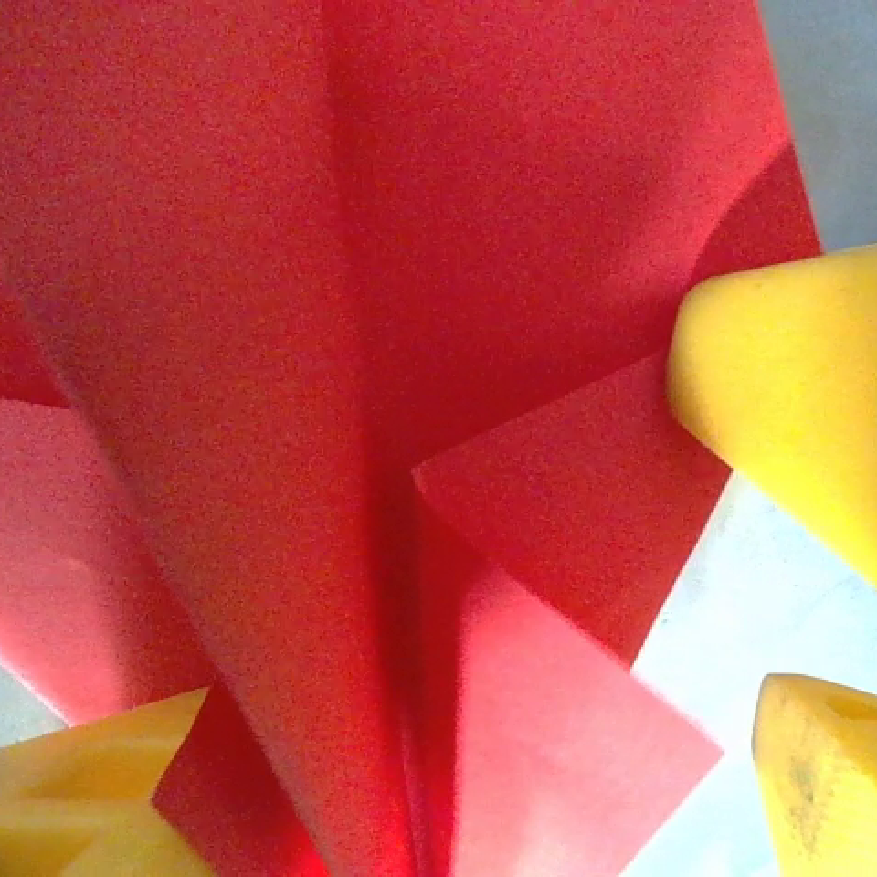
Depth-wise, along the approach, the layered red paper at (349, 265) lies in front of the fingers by 0.018 m.
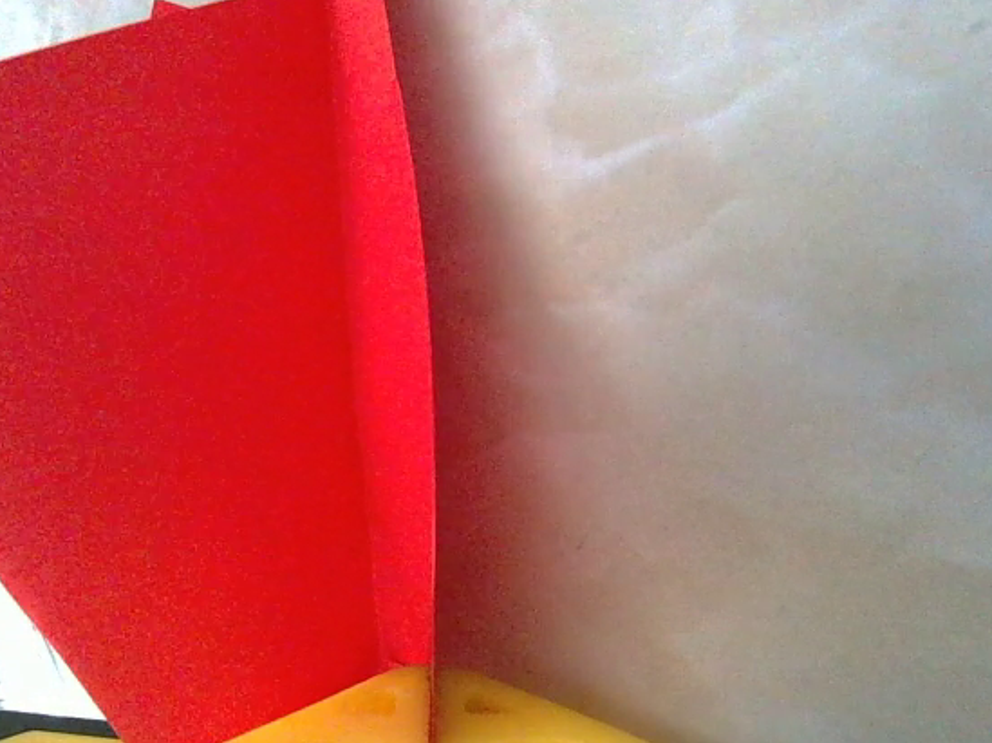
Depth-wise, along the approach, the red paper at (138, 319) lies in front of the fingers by 0.028 m.
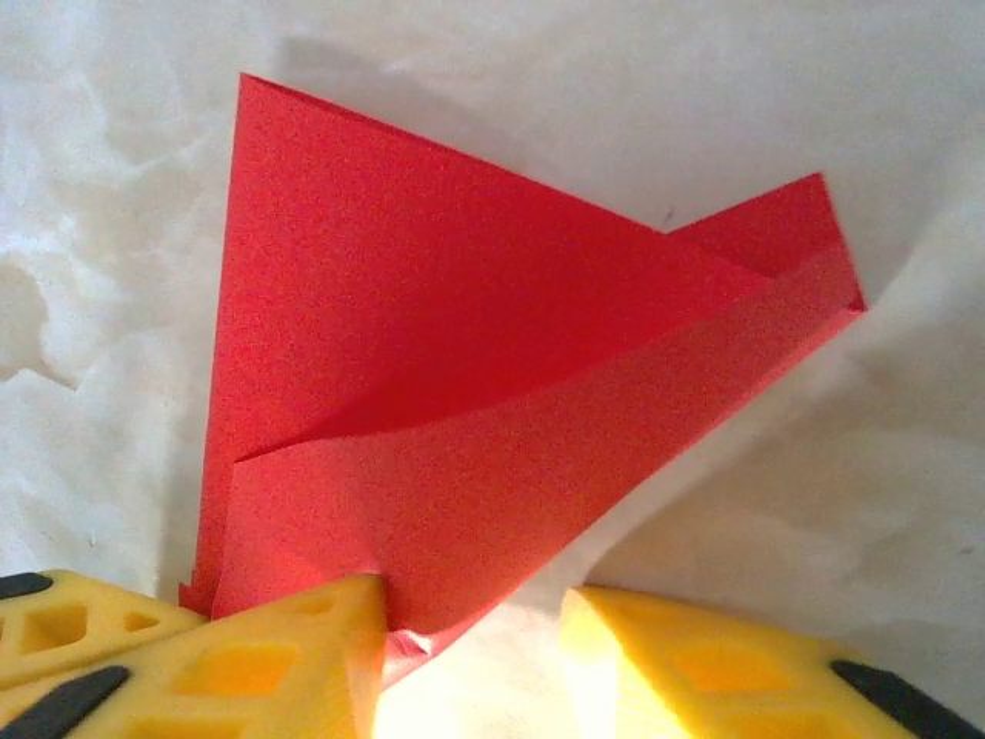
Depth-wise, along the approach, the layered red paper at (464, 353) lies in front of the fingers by 0.006 m.
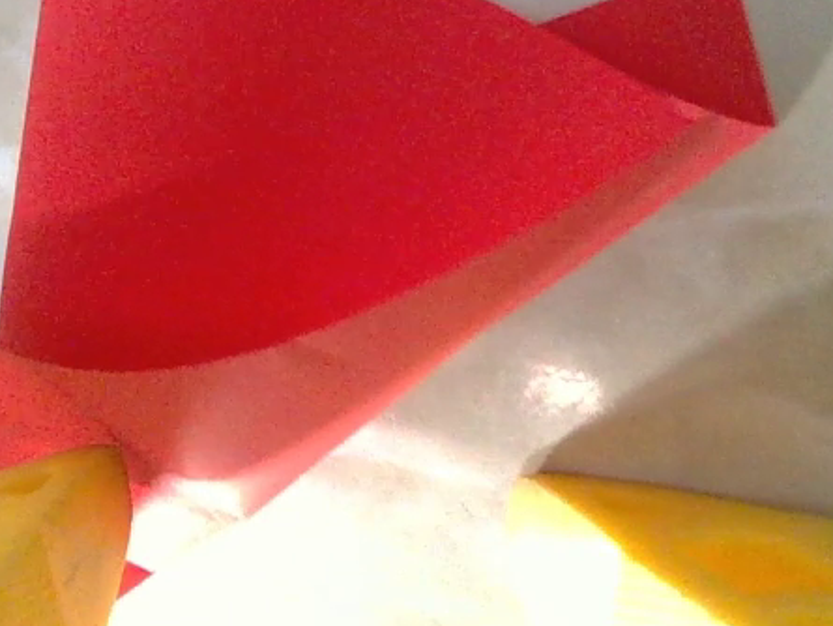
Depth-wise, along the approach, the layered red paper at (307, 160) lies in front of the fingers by 0.008 m.
